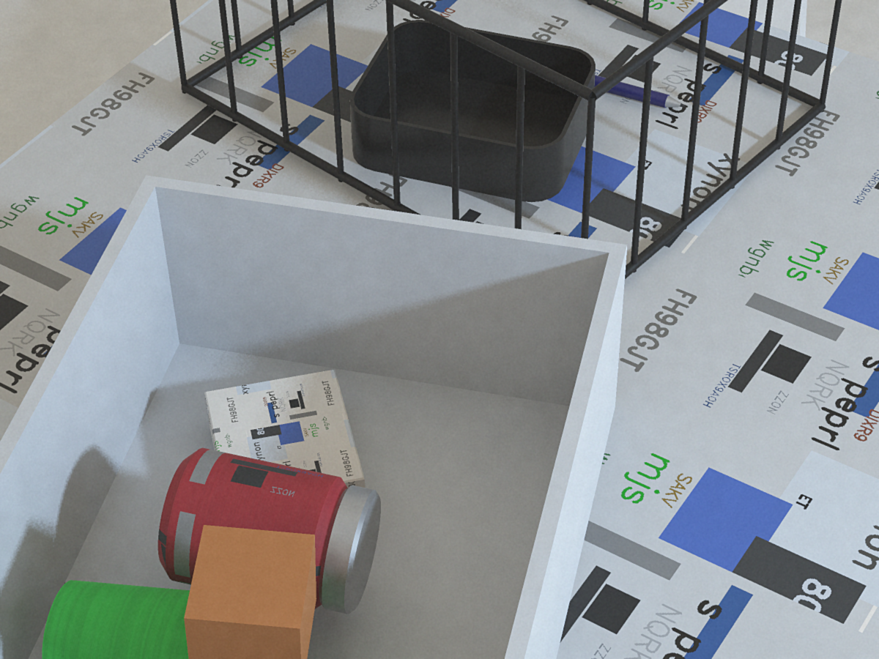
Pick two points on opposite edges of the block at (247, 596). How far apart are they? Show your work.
Real size ≈ 5.7 cm
Edges: (190, 591), (315, 602)
Size in the image = √((315 - 190)² + (602 - 591)²) = 125 px
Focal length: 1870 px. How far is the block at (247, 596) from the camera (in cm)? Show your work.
Depth = focal length × real size / size in the image = 1870 × 5.7 / 125 = 85.3 cm
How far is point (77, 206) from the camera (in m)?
1.168
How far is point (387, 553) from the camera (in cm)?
96.1
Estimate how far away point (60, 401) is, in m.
0.906
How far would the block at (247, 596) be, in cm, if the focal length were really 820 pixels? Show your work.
Depth = focal length × real size / size in the image = 820 × 5.7 / 125 = 37.4 cm
